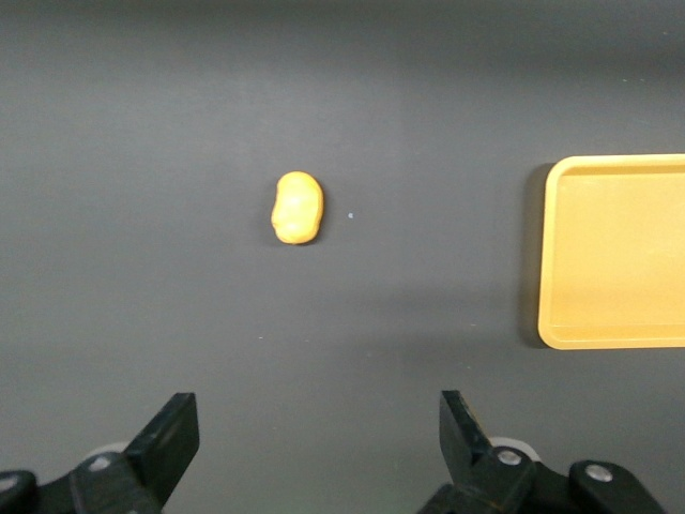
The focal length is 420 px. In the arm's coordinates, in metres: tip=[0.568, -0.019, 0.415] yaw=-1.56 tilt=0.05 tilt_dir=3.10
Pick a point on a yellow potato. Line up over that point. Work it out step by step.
Yellow potato: pixel (298, 208)
Where the gripper would land: (339, 263)
Offset right in the picture ≈ -0.050 m
Offset up in the picture ≈ 0.079 m
Picture right, in the arm's axes = (cos(yaw), sin(yaw)) = (cos(-1.56), sin(-1.56)) = (0.011, -1.000)
Picture up, in the arm's axes = (-sin(yaw), cos(yaw)) = (1.000, 0.011)
Move = offset right × picture right + offset up × picture up = -0.050 × (0.011, -1.000) + 0.079 × (1.000, 0.011) = (0.078, 0.051) m
Goal = tip + move = (0.568, -0.019) + (0.078, 0.051) = (0.646, 0.032) m
Length of the move = √(0.078² + 0.051²) = 0.093 m
Lined up before the move (within 0.02 m)? 0.093 ≥ 0.02, so no
